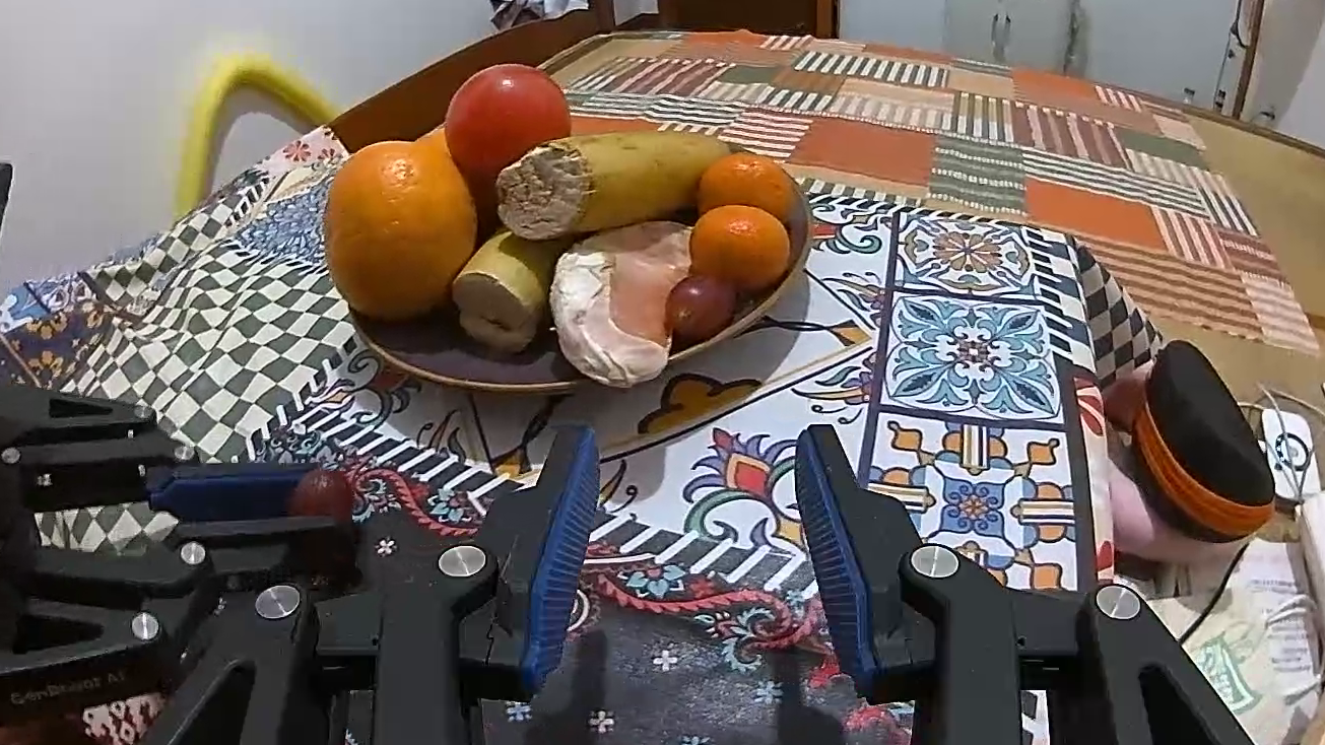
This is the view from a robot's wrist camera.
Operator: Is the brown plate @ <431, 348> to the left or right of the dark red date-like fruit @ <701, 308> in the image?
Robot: Left
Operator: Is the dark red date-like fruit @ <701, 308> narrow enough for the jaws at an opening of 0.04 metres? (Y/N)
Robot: Y
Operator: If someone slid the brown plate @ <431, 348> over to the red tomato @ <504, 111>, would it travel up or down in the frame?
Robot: Up
